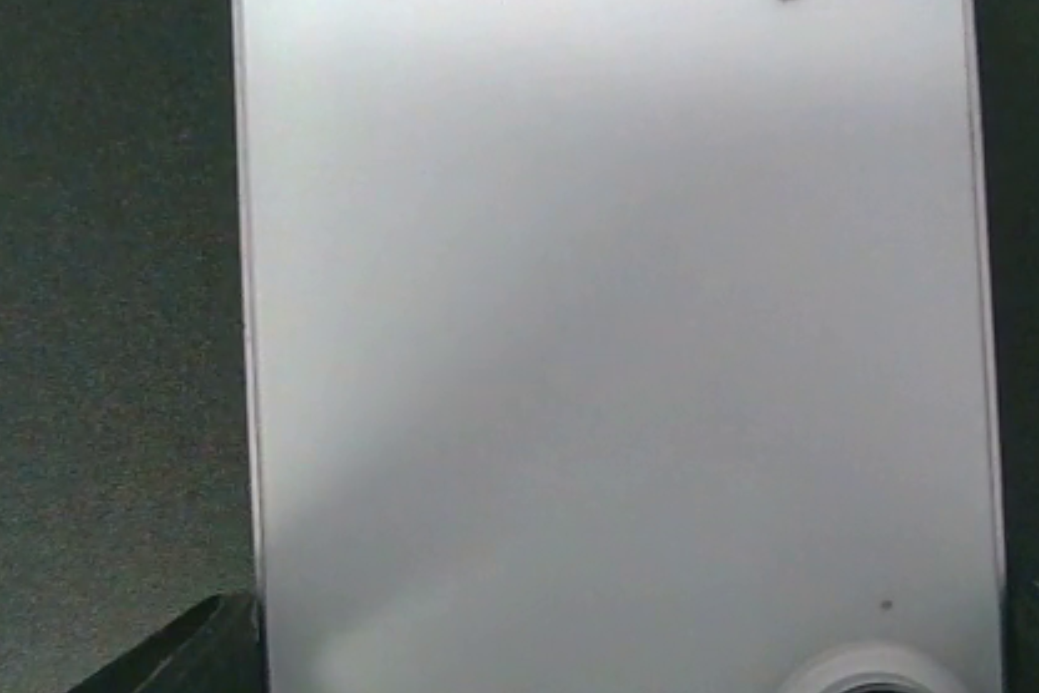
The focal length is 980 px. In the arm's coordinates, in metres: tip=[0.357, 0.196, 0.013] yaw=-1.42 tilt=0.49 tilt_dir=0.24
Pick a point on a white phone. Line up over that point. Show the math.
White phone: at (604, 205)
Spot straight below the gripper: (633, 646)
Offset right in the picture ≈ -0.003 m
Offset up in the picture ≈ 0.043 m
Picture right, in the arm's axes = (cos(yaw), sin(yaw)) = (cos(-1.42), sin(-1.42)) = (0.150, -0.989)
Picture up, in the arm's axes = (-sin(yaw), cos(yaw)) = (0.989, 0.150)
Move = offset right × picture right + offset up × picture up = -0.003 × (0.150, -0.989) + 0.043 × (0.989, 0.150) = (0.042, 0.009) m
Goal = tip + move = (0.357, 0.196) + (0.042, 0.009) = (0.399, 0.205) m
Distance to move = √(0.042² + 0.009²) = 0.043 m
Lined up already (within 0.02 m)? 0.043 ≥ 0.02, so no
